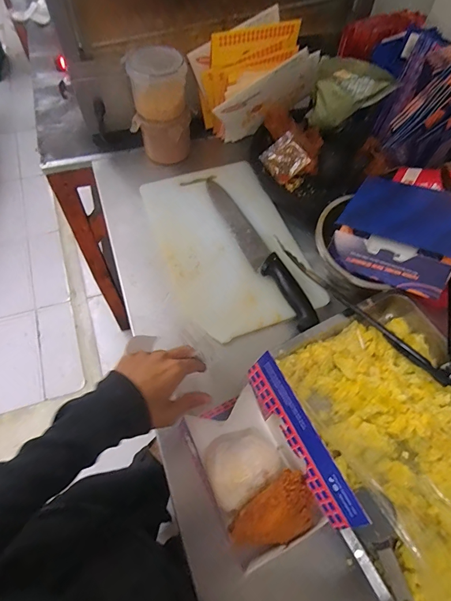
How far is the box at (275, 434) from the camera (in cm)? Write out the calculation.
Endpoints: (243, 389), (305, 538)
Actual span ≈ 18.1 cm
Span in pixels = √((305 - 243)² + (538 - 389)²) = 161 px
Focal length ≈ 360 px
Depth = focal length × actual span / span in pixels = 360 × 18.1 / 161 = 40.5 cm
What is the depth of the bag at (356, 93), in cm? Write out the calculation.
Endpoints: (314, 88), (395, 88)
Actual span ≈ 14.4 cm
Span in pixels = 395 - 314 = 81 px
Depth = focal length × actual span / span in pixels = 360 × 14.4 / 81 = 64.0 cm
